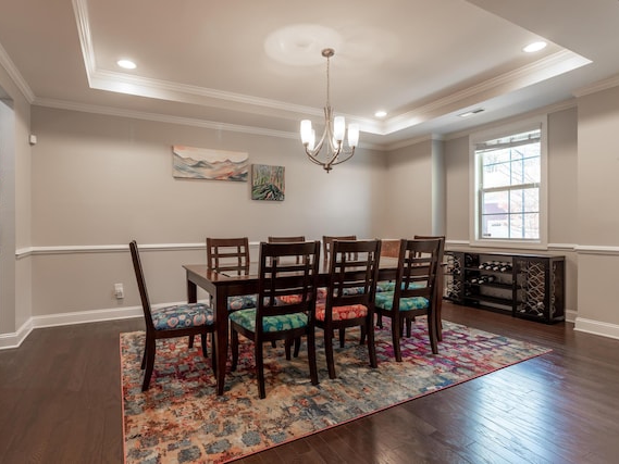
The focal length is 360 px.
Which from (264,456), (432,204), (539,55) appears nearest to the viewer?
(264,456)

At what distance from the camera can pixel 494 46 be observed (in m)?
3.07

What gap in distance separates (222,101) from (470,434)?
3.85m

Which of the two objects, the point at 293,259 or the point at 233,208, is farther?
the point at 233,208

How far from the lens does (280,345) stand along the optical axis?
10.6ft

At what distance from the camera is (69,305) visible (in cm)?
384

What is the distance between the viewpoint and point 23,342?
3.19 m

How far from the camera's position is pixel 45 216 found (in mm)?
3732

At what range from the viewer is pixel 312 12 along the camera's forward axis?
2558 mm

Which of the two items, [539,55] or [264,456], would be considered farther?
[539,55]

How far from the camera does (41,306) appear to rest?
3714 mm

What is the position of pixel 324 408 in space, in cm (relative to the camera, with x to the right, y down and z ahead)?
(9, 103, 207)

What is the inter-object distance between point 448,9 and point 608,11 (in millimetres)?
991

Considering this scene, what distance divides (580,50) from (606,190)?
1425 mm

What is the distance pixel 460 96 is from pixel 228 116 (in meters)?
2.76

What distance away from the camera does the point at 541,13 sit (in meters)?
2.35

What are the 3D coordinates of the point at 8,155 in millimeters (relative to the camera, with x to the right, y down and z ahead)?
(-2653, -670, 3075)

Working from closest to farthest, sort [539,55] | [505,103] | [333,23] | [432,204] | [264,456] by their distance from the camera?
[264,456], [333,23], [539,55], [505,103], [432,204]

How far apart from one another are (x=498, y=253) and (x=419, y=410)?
119 inches

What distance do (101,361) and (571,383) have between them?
3.43m

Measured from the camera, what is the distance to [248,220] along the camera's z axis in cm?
483

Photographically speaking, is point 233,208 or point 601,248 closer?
point 601,248

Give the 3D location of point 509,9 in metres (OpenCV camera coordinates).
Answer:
(1.28, -1.43, 2.30)
